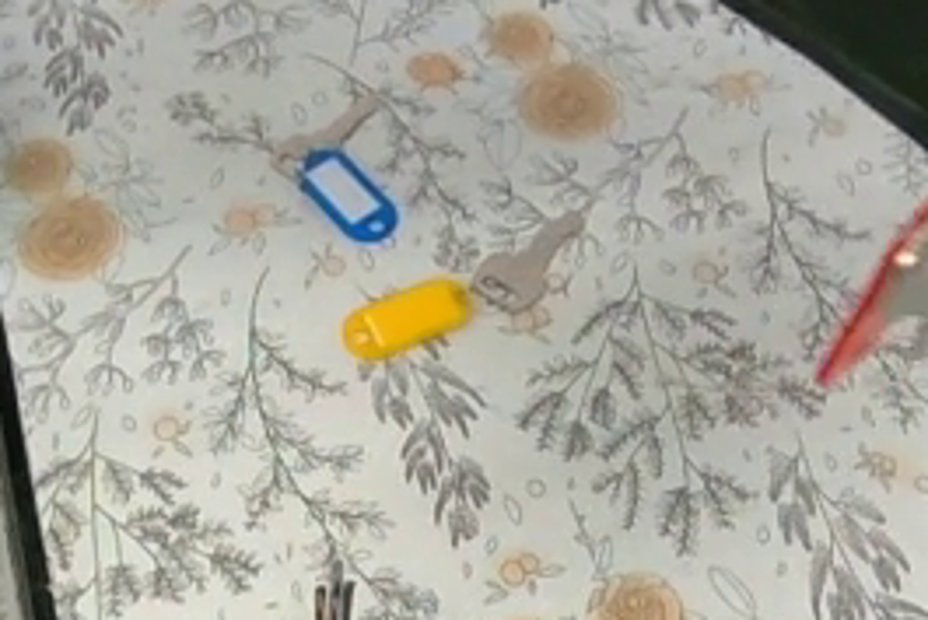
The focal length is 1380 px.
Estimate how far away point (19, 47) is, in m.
0.574
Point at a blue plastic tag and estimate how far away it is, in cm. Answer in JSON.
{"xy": [344, 194], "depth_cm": 52.0}
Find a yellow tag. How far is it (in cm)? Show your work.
Pixel: (432, 310)
Edge pixels: (344, 343), (468, 295)
Apparent size = √((468 - 344)² + (343 - 295)²) = 133 px
Physical size ≈ 4.8 cm
Depth = focal length · physical size / apparent size = 1380 · 4.8 / 133 = 49.8 cm
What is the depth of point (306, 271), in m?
0.506
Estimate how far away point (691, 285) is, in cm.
49.4
